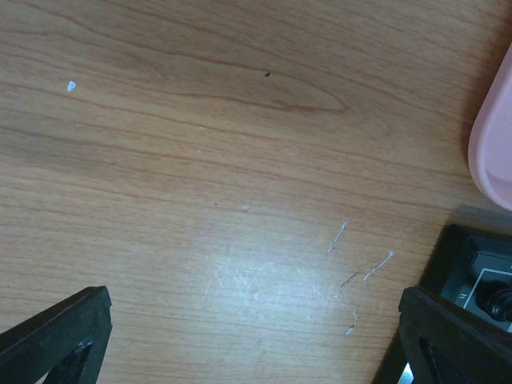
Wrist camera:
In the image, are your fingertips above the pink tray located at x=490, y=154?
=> No.
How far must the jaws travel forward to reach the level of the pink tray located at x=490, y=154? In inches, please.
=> 2.7 in.
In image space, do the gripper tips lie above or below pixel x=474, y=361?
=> Above.
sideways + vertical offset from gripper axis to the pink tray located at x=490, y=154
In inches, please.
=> Right 4.3 in, up 1.1 in.
